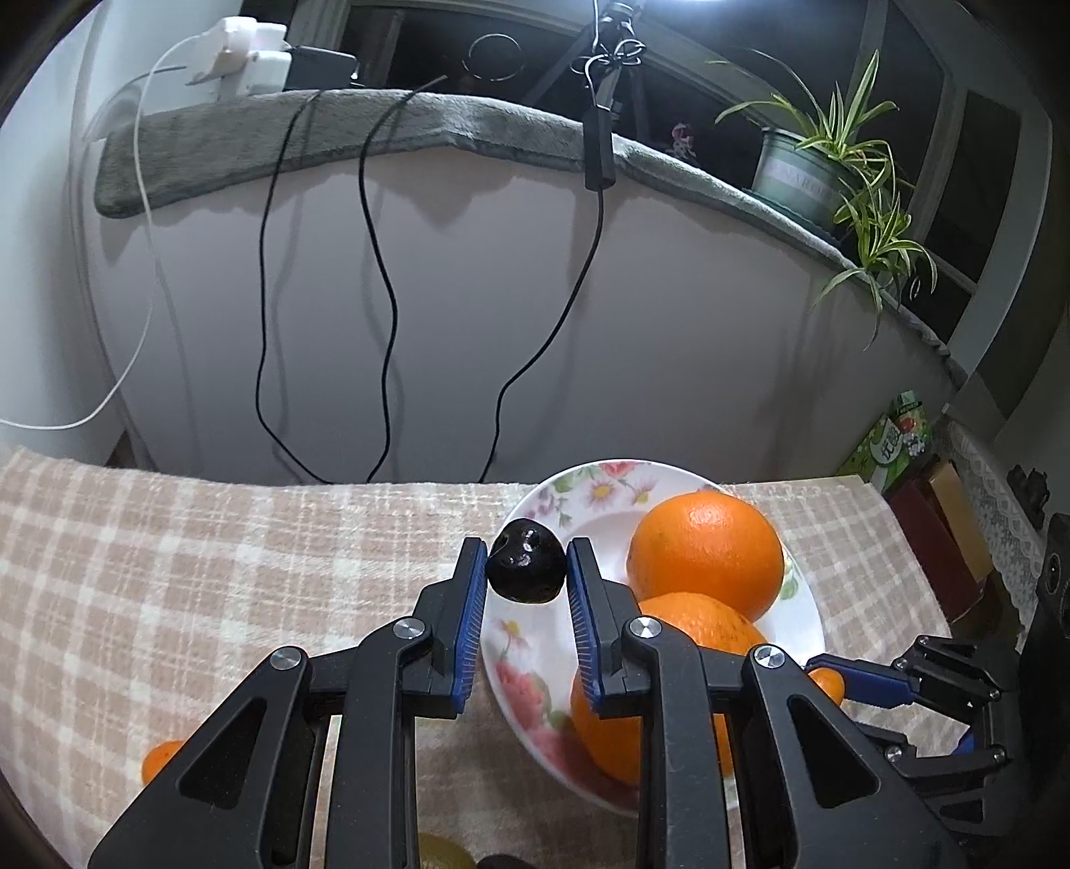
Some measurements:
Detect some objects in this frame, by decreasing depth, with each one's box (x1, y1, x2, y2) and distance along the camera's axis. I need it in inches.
1. black power adapter: [582, 105, 616, 192]; 8.7 in
2. orange fruit: [627, 490, 784, 622]; 5.9 in
3. white floral plate: [481, 460, 825, 815]; 5.5 in
4. orange fruit: [809, 668, 845, 706]; 4.3 in
5. orange fruit: [570, 592, 764, 787]; 3.9 in

